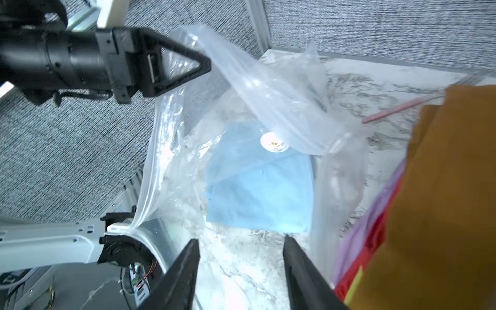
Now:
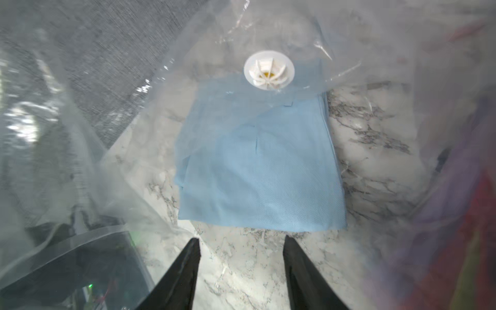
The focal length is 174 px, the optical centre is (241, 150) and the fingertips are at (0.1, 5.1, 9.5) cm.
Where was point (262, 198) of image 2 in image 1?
[264, 209]
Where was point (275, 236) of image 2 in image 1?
[272, 237]
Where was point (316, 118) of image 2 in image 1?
[305, 160]
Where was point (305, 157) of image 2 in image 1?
[296, 185]
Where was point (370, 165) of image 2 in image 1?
[338, 192]
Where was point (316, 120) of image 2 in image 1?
[304, 162]
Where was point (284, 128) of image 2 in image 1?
[282, 162]
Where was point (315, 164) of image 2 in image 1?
[301, 187]
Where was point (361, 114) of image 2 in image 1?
[337, 158]
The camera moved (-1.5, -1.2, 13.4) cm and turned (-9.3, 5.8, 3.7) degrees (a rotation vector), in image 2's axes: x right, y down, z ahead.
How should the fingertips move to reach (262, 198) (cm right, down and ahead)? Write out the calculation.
Match in image 1: (264, 209)
Lens distortion: small, but non-square pixels can throw off triangulation
Estimated depth ≈ 25.7 cm
Right of the camera ≈ 3.1 cm
Down from the camera ≈ 6.5 cm
From the fingertips = (right, down, depth) - fingertips = (3.1, 6.5, 25.7) - (0.1, 5.1, 9.5) = (3.0, 1.4, 16.2) cm
Between the fingers? no
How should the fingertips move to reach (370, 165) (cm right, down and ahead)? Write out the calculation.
Match in image 1: (338, 192)
Lens distortion: small
Corrected for the turn = (338, 192) rotated by (9.3, -5.8, -3.7) degrees = (316, 156)
Disparity in x = 316 - 370 = -54 px
Pixels from centre = 316 - 241 = 75 px
Depth = (focal length × move right - pixels from centre × move ahead) / disparity = (174 × (-1.5) - 75 × 13.4) / (-54) = (-261 - 1005) / (-54) = -1266 / (-54) = 23.4 cm
Right of the camera = (x - centre x) × depth / focal length = (370 - 241) × 23.4 / 174 = 17.3 cm
Down from the camera = (y - centre y) × depth / focal length = (165 - 150) × 23.4 / 174 = 2.0 cm
From the fingertips = (right, down, depth) - fingertips = (17.3, 2.0, 23.4) - (0.1, 5.1, 9.5) = (17.2, -3.1, 13.9) cm
Between the fingers? no
